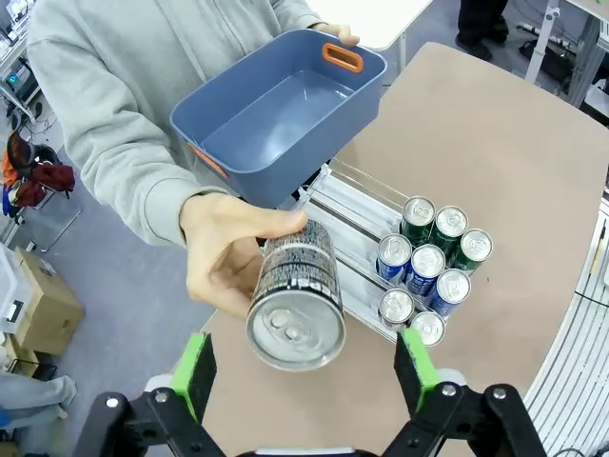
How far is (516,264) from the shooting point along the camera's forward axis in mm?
581

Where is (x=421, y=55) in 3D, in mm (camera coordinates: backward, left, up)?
(-827, -318, 485)

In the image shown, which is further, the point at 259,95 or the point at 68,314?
the point at 68,314

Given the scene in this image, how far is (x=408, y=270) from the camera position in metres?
0.535

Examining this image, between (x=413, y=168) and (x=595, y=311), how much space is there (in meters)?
0.595

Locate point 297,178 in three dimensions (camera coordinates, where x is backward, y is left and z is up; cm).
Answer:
(-44.6, 1.1, 6.9)

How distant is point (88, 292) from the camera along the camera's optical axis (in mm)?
1799

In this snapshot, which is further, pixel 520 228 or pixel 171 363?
pixel 171 363

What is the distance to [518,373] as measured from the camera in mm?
505

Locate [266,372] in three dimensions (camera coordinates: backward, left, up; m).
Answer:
(-0.603, 0.073, -0.265)

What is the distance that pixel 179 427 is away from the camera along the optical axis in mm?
80

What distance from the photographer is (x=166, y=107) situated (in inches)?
20.06

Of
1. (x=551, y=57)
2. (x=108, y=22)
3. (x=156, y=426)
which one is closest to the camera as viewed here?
(x=156, y=426)

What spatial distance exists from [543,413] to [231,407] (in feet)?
2.238

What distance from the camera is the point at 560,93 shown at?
172.5cm

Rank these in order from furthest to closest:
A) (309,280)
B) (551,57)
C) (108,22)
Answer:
(551,57)
(108,22)
(309,280)

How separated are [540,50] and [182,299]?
2.272 meters

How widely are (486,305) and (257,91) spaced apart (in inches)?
21.93

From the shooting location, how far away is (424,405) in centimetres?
9.2

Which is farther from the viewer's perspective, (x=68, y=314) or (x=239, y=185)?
(x=68, y=314)

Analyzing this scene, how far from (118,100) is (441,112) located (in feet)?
2.233

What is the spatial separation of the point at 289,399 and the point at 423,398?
0.540 meters

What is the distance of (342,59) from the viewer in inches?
19.43
